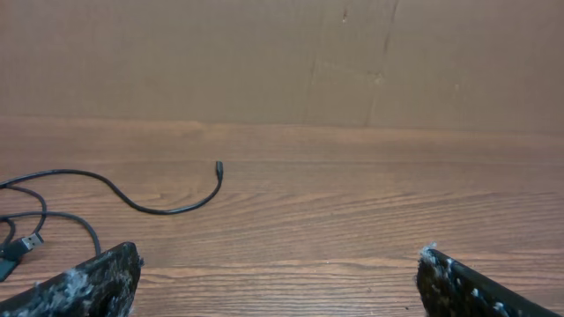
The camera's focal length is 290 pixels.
1. depth of the spot at (x=504, y=142) relative to the spot at (x=196, y=208), how much more
Give it in cm.
About 29.8 centimeters.
2. How far apart are the spot at (x=504, y=142) and the spot at (x=111, y=285) in real space, point to point, in cm?
Estimated: 81.9 centimeters.
3. i need the depth for the spot at (x=256, y=211)
Give it in cm.
About 37.2 centimeters from the camera.
4. Of the spot at (x=25, y=87) and the spot at (x=102, y=279), which one is farther from the camera?
The spot at (x=25, y=87) is deeper.
5. distance from the spot at (x=196, y=208) to the spot at (x=256, y=211), in cm?
Somewhere around 7.7 centimeters.
6. Say the depth of the spot at (x=481, y=299). Give it in cm.
Roughly 6.7 centimeters.
7. Depth to the spot at (x=111, y=285), please. Give it in cm.
Maybe 8.0 centimeters.
